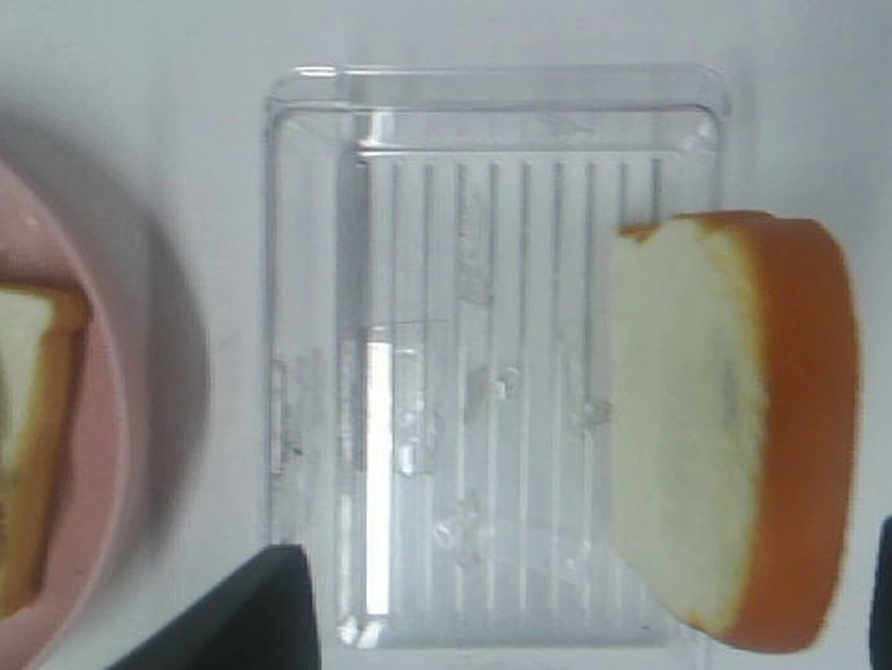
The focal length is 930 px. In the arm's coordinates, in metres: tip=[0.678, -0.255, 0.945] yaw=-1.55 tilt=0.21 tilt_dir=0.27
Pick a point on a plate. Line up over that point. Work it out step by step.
Plate: at (25, 244)
Spot straight below the gripper: (592, 351)
Gap right in the image ≈ -0.188 m
Gap up in the image ≈ 0.034 m
Image right, in the arm's axes = (cos(yaw), sin(yaw)) = (cos(-1.55), sin(-1.55)) = (0.021, -1.000)
Image up, in the arm's axes = (-sin(yaw), cos(yaw)) = (1.000, 0.021)
Move = gap right × image right + gap up × image up = -0.188 × (0.021, -1.000) + 0.034 × (1.000, 0.021) = (0.030, 0.189) m
Goal = tip + move = (0.678, -0.255) + (0.030, 0.189) = (0.708, -0.066) m
Length of the move = √(0.030² + 0.189²) = 0.191 m
Lined up before moving (within 0.02 m)? 0.191 ≥ 0.02, so no
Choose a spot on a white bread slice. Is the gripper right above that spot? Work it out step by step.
White bread slice: at (28, 324)
Spot straight below the gripper: (592, 351)
Gap right in the image ≈ -0.179 m
Gap up in the image ≈ 0.009 m
Image right, in the arm's axes = (cos(yaw), sin(yaw)) = (cos(-1.55), sin(-1.55)) = (0.021, -1.000)
Image up, in the arm's axes = (-sin(yaw), cos(yaw)) = (1.000, 0.021)
Move = gap right × image right + gap up × image up = -0.179 × (0.021, -1.000) + 0.009 × (1.000, 0.021) = (0.005, 0.179) m
Goal = tip + move = (0.678, -0.255) + (0.005, 0.179) = (0.683, -0.076) m
Length of the move = √(0.005² + 0.179²) = 0.179 m
Lined up (within 0.02 m)? 0.179 ≥ 0.02, so no
